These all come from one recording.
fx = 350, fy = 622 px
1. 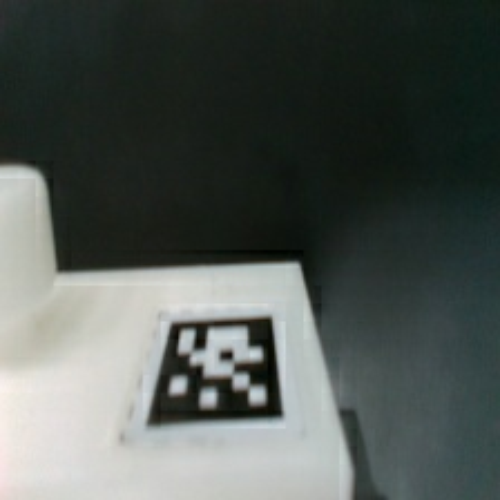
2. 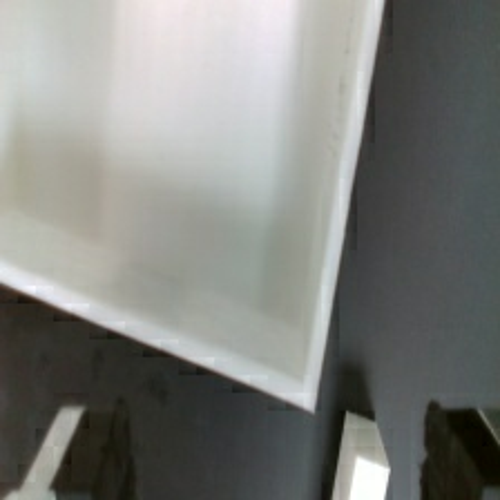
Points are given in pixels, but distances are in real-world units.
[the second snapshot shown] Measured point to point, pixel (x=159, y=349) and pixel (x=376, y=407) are 14.6 cm apart.
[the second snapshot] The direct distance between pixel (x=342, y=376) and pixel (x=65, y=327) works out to 18.7 cm.
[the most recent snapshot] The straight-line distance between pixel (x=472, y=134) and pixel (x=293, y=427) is 15.0 cm.
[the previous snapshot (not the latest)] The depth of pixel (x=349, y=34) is 9.2 cm.
